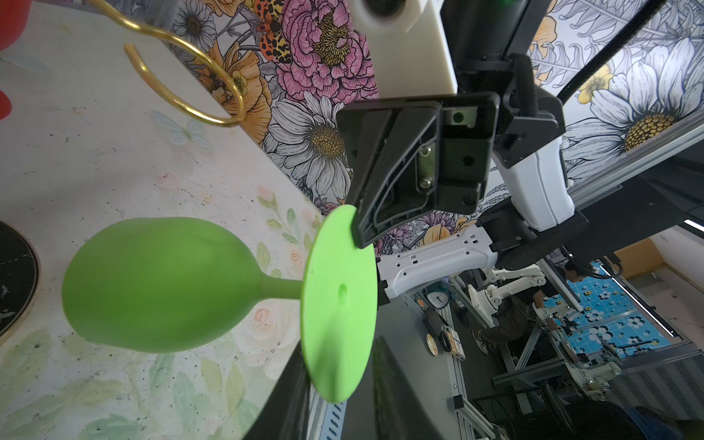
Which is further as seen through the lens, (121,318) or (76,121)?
(76,121)

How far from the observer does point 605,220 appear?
2.118ft

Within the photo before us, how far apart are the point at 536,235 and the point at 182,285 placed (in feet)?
1.425

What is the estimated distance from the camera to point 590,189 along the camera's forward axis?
1.953 feet

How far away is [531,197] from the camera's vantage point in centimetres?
29.9

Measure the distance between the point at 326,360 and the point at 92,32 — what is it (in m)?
0.723

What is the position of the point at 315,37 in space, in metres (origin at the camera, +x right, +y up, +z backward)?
(-0.068, 0.402, -0.610)

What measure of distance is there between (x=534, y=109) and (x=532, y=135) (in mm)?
22

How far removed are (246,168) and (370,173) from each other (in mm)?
521

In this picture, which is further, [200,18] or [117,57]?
[200,18]

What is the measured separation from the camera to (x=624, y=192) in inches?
24.03

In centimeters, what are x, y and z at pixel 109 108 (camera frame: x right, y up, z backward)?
(-39.2, 16.2, -41.5)

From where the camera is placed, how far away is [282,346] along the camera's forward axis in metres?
0.409

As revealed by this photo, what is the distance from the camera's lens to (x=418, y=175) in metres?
0.160

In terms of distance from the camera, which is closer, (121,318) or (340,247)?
(340,247)

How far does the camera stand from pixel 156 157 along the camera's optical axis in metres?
0.431

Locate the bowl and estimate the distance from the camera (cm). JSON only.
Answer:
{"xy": [160, 283], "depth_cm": 12.2}

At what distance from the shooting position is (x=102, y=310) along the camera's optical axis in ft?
0.427
